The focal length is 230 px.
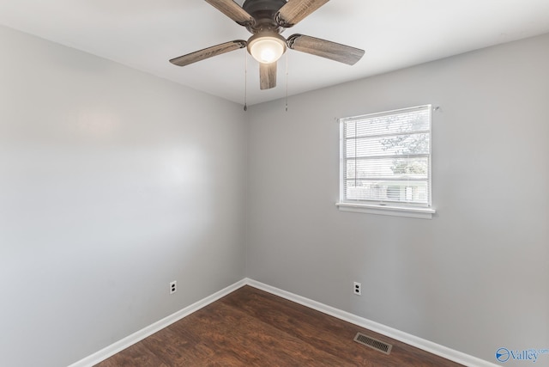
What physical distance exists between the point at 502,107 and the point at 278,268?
2.72m

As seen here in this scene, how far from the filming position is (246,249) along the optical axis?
11.2ft

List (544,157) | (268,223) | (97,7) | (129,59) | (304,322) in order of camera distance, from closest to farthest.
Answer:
(97,7), (544,157), (129,59), (304,322), (268,223)

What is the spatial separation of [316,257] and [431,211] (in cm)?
129

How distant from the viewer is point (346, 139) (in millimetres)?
2576

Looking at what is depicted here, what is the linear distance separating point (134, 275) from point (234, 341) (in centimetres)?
113

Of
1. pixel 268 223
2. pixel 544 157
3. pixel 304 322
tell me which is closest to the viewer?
pixel 544 157

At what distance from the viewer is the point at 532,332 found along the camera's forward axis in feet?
5.61

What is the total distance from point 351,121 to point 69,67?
255 cm

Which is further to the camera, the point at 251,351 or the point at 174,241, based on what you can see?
the point at 174,241

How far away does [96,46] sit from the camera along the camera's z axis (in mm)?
1845

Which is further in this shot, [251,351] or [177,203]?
[177,203]

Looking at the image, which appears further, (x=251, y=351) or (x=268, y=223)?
(x=268, y=223)

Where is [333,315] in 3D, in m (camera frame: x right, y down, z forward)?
(0.65, 1.47, 2.60)

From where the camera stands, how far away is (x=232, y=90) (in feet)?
9.11

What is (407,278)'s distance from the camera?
7.18ft

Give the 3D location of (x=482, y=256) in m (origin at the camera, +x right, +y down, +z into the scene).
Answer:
(1.67, 0.58, 1.87)

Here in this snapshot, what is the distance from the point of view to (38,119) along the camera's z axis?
5.54 ft

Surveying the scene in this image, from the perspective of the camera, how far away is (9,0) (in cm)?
135

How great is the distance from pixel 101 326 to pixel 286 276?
1.92 metres

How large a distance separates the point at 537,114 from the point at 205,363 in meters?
3.18

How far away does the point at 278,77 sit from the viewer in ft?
7.86

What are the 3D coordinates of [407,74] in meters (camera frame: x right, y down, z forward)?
(1.24, -1.02, 2.18)
